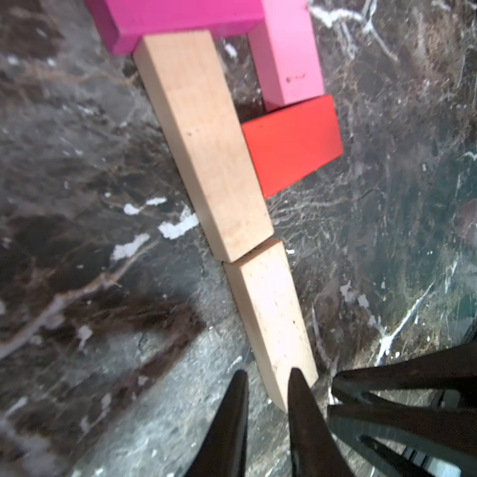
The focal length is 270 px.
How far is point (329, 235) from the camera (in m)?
0.16
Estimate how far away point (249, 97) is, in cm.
12.4
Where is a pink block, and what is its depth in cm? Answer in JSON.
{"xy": [127, 20], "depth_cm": 7.8}
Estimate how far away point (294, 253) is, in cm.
14.6
